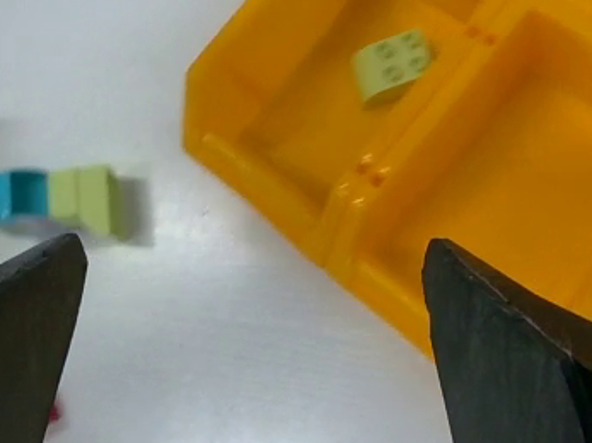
Need depth of the surface at 198,341 from the camera. (in millimeters)
Answer: 420
Tell me the distance between the camera and the surface at 231,0. (in millimeters)
Answer: 447
From where this photo was taken, how far away is the surface at 591,94 in millimeters?
Answer: 368
What's the additional depth of the surface at 224,430 compared with the surface at 541,322 in millimeters?
Answer: 310
Which is nearer in depth, the surface at 432,249 or the surface at 429,82?
Answer: surface at 432,249
